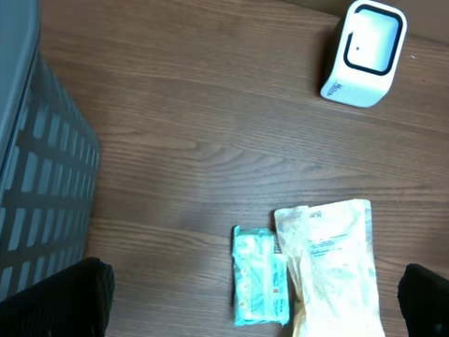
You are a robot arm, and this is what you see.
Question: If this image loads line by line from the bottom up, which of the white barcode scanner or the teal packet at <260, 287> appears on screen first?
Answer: The teal packet

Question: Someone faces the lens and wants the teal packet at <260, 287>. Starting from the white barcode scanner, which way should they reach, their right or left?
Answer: Right

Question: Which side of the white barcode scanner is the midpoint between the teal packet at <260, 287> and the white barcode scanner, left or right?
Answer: Left

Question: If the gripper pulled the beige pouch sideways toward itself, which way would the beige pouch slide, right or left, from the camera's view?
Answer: Left

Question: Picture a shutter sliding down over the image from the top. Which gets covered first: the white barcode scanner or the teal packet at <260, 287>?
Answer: The white barcode scanner

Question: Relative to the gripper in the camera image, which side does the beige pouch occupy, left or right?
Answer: Right

